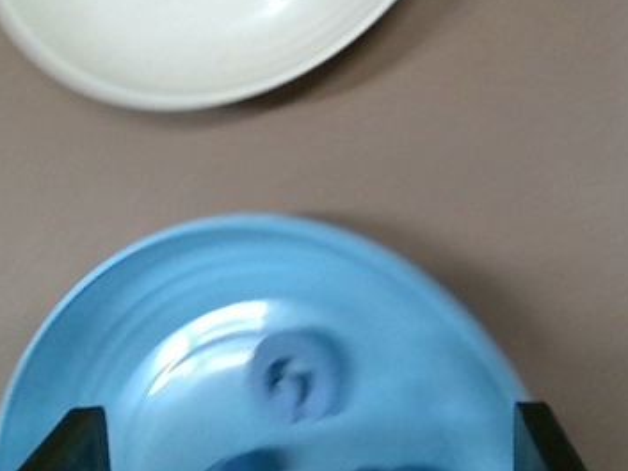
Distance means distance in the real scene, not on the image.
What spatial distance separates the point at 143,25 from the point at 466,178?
0.139 metres

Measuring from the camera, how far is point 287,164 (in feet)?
0.832

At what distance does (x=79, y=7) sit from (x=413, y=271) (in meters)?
0.172

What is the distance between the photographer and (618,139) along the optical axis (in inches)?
8.51

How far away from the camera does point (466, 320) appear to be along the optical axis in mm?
224

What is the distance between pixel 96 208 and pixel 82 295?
0.050m

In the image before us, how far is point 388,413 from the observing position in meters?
0.231

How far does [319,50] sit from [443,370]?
11.4 centimetres

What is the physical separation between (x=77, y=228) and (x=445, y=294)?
15.0 centimetres

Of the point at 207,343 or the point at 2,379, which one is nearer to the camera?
the point at 207,343

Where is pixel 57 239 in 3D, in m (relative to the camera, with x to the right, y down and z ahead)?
(-0.103, 0.001, 0.286)

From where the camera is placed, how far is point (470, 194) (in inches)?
9.13

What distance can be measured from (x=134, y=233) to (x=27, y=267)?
0.171 ft

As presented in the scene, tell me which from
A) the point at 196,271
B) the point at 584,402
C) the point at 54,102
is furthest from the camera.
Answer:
the point at 54,102

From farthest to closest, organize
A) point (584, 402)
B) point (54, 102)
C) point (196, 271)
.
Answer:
point (54, 102)
point (196, 271)
point (584, 402)

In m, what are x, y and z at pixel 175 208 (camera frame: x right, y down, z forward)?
(-0.053, -0.011, 0.268)

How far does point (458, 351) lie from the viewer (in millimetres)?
222

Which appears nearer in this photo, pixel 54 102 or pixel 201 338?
pixel 201 338

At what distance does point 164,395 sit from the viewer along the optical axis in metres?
0.256

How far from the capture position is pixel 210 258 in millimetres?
238

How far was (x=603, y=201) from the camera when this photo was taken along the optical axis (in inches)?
8.58

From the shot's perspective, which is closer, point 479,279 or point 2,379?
point 479,279

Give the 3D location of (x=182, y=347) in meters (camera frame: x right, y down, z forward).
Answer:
(-0.046, 0.039, 0.253)
